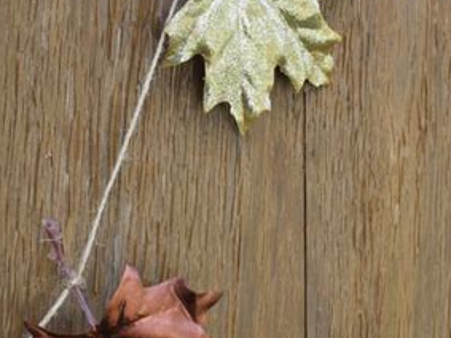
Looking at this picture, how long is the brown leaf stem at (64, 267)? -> 39 mm
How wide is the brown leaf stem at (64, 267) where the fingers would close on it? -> 3 mm
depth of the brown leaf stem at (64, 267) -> 465 mm
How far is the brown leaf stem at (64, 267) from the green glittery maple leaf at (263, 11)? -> 106 mm
